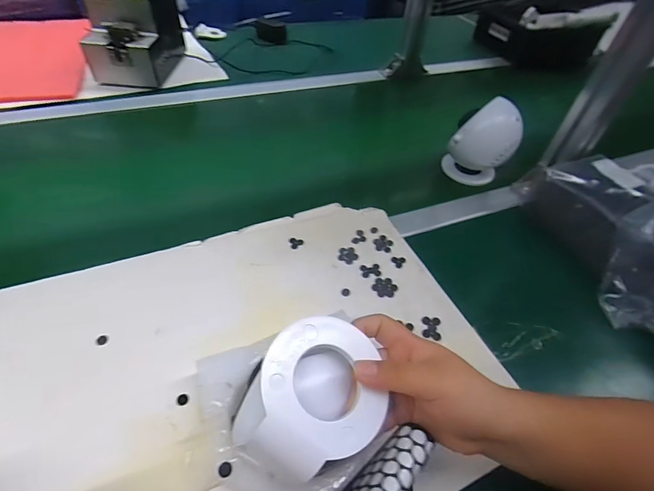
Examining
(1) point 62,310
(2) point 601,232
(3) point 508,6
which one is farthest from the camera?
(3) point 508,6

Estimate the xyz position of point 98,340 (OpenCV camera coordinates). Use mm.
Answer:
(-227, 94, 366)

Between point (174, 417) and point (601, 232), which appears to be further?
point (601, 232)

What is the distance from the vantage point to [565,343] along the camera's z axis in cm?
39.9

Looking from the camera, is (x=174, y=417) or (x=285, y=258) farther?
(x=285, y=258)

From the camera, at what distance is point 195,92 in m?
0.77

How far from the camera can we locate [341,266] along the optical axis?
459 mm

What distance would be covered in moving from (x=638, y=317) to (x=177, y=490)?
50.7 cm

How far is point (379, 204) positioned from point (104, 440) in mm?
774

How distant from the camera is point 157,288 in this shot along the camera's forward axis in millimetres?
414

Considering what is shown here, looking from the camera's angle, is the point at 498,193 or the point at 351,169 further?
the point at 351,169

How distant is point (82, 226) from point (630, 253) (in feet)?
4.19

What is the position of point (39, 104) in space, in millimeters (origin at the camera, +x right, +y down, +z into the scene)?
(-526, -258, 674)

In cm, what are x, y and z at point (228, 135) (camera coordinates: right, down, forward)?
(-30.3, -33.5, 113.0)

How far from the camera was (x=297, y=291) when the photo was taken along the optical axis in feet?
1.41

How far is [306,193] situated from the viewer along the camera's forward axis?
1.12 meters

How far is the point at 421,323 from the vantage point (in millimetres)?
410

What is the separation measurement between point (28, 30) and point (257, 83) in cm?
67.2

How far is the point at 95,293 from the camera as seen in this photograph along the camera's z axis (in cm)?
40.0

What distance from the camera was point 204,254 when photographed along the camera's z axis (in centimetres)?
44.9

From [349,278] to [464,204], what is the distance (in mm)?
311

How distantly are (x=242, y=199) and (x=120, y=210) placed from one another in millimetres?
371

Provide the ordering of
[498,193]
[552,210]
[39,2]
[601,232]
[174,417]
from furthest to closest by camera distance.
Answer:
[39,2] → [498,193] → [552,210] → [601,232] → [174,417]
